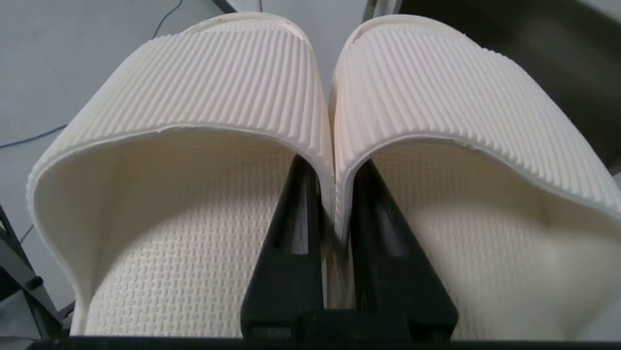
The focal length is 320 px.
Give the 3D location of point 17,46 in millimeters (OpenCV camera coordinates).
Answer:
(-1195, -523, 1295)

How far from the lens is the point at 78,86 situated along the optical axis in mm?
1285

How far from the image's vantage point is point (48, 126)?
117.6cm

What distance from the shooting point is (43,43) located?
4.347 ft

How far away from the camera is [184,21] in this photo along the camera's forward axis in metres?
1.51

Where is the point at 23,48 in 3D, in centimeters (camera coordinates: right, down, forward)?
(-117.2, -51.5, 129.6)

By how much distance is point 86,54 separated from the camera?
134.8 centimetres

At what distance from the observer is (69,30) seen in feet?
4.54

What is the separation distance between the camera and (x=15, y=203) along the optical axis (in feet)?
3.39

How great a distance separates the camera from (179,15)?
60.72 inches

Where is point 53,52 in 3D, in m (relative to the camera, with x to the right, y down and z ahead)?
(-1.066, -0.504, 1.315)

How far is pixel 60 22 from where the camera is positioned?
4.561ft
